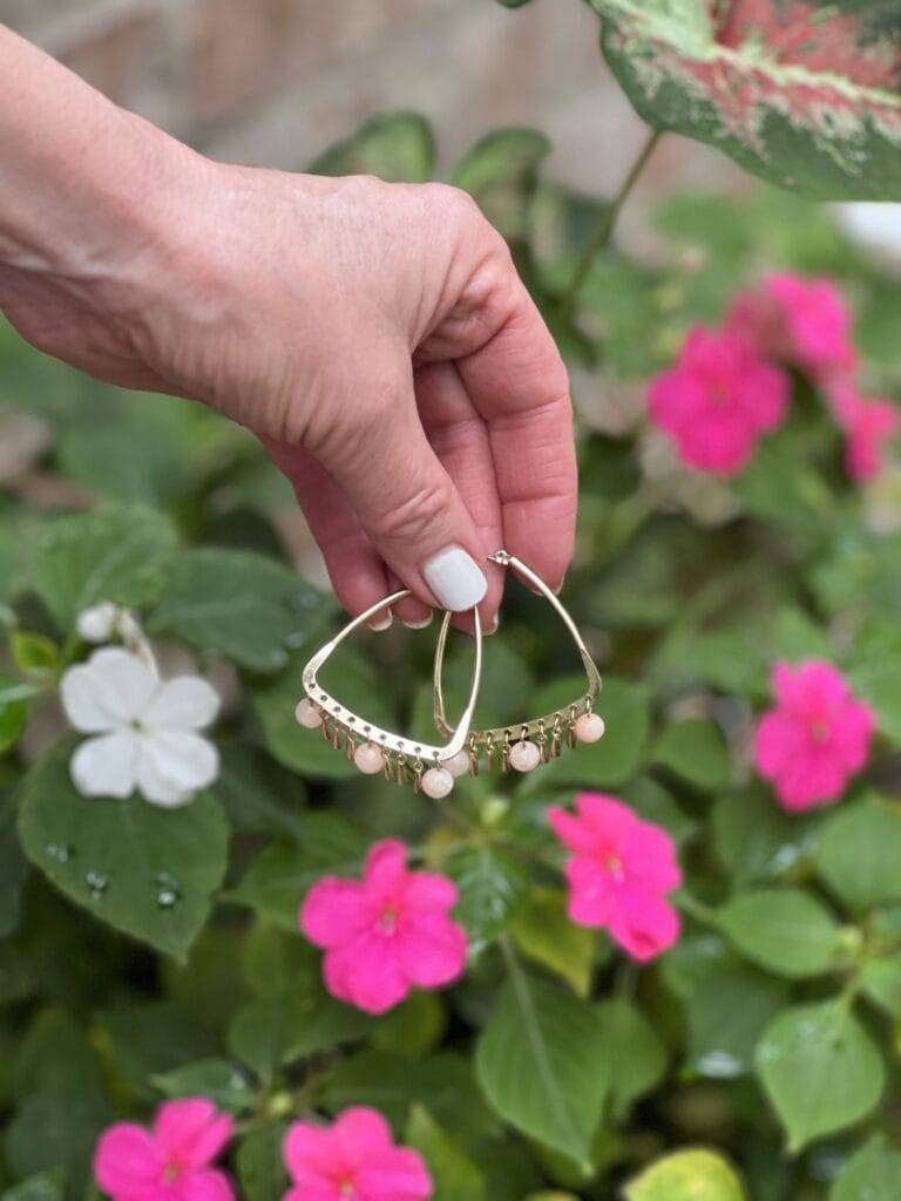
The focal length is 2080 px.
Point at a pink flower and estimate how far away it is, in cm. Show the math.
Position in the image: (385, 931)
Opposite edges: (300, 911), (465, 949)
Apparent size = sqrt((465 - 300)**2 + (949 - 911)**2) = 169 px
Real size ~ 4.5 cm
Distance = focal length * real size / apparent size = 2080 * 4.5 / 169 = 55.4 cm
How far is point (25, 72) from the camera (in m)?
0.442
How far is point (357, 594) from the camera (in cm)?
53.0
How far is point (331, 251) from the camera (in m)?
0.460
